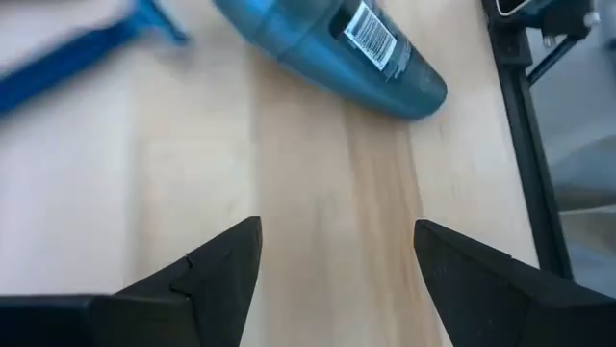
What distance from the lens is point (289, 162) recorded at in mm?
137

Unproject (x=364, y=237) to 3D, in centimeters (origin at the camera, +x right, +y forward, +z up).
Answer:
(2.4, 13.8, -2.7)

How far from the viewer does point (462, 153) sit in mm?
163

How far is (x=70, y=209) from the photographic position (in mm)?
112

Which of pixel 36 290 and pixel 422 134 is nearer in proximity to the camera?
pixel 36 290

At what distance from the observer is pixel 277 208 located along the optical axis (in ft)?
0.428

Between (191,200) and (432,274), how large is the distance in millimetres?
92

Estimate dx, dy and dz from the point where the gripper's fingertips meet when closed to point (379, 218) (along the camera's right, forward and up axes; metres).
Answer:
(0.021, 0.032, 0.000)

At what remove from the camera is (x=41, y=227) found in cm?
10.9

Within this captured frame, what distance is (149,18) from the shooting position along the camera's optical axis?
13.1cm

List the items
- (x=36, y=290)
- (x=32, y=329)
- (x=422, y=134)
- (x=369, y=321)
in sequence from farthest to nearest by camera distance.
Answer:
(x=422, y=134) → (x=369, y=321) → (x=36, y=290) → (x=32, y=329)

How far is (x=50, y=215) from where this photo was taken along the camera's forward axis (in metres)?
0.110

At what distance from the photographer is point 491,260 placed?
0.073 meters

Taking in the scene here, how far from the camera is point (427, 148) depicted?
0.157m

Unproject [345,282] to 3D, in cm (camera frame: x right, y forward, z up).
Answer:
(1.5, 13.2, -4.5)

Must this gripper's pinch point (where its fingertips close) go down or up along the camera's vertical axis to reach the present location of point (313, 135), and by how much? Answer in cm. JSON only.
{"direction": "up", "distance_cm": 3.8}

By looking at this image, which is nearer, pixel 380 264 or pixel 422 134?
pixel 380 264

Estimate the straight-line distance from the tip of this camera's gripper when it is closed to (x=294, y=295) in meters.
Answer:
0.038

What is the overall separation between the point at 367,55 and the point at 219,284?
3.90 inches

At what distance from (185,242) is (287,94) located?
0.077m

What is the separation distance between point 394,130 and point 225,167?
8.2 cm

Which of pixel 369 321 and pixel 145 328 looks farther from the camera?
pixel 369 321

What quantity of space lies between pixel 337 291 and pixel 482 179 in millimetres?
97

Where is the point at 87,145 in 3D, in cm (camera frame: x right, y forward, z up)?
(-8.5, 11.8, 1.2)

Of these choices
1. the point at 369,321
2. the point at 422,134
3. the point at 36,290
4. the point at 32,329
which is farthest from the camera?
the point at 422,134

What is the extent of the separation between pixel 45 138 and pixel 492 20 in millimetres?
222

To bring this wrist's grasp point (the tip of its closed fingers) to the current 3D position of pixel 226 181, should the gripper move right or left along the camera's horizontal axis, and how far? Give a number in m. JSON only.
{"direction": "left", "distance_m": 0.045}
